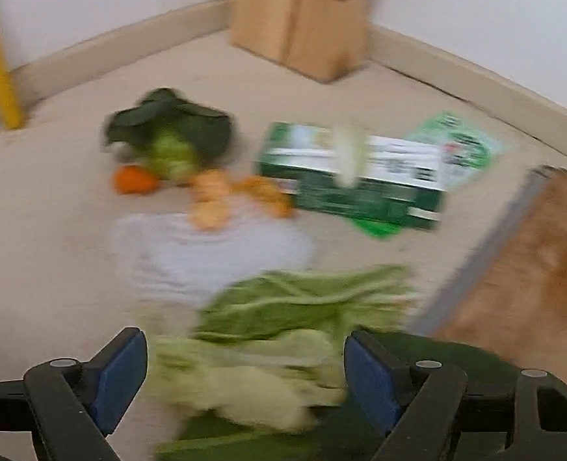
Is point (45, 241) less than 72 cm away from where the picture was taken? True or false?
true
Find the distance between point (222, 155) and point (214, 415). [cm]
approximately 20.9 cm
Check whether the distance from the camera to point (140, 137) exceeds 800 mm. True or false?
false
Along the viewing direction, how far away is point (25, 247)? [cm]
approximately 31.9 cm
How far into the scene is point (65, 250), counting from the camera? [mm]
approximately 318 mm
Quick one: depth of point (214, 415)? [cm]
approximately 23.4 cm
